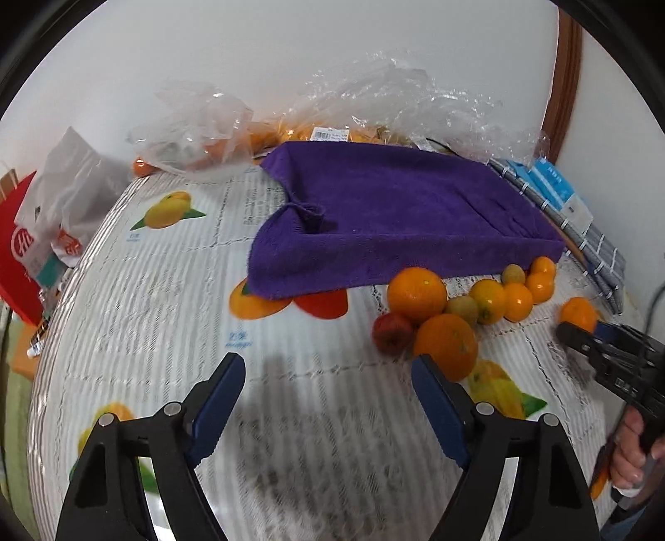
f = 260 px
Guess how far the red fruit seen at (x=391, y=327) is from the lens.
It's about 14.6 centimeters away.
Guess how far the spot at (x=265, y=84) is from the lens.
It's about 33.4 centimeters away.
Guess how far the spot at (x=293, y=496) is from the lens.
It's about 9.2 centimeters away.
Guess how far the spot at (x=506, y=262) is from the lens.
It's about 19.8 centimeters away.
